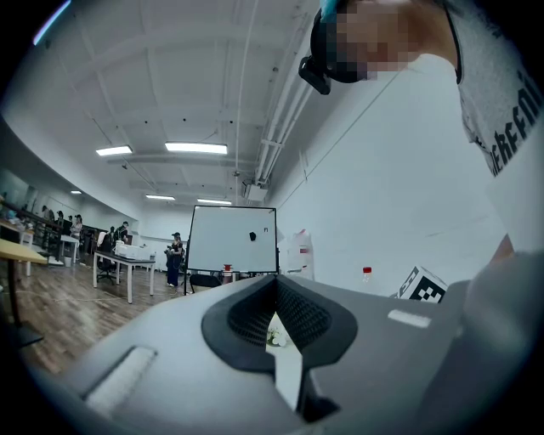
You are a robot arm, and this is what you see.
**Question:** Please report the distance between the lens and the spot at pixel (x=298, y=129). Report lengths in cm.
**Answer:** 208.7 cm.

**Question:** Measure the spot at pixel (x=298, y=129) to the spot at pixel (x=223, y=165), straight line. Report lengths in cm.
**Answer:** 213.5 cm.

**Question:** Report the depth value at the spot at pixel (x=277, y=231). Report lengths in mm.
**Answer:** 1786 mm.

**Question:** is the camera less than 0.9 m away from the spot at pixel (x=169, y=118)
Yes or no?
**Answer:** No.

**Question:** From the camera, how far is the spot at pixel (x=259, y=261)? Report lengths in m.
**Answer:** 1.600 m.

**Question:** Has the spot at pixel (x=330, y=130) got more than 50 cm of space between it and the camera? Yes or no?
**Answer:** Yes.

